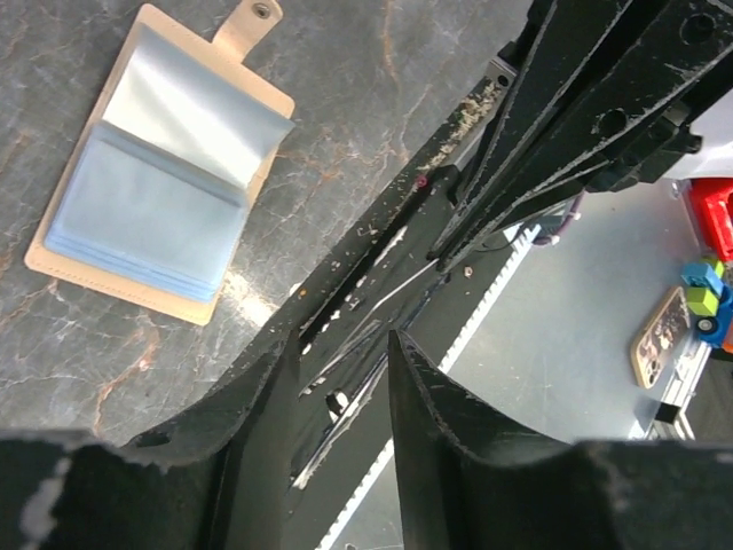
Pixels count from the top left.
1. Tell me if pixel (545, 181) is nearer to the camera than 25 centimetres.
yes
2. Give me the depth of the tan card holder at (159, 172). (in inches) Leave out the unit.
10.7
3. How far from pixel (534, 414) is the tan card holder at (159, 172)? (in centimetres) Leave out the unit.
43.6
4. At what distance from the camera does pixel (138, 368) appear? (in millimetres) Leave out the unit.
285
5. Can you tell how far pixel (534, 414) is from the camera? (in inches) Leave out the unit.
20.7
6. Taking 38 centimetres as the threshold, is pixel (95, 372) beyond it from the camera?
no
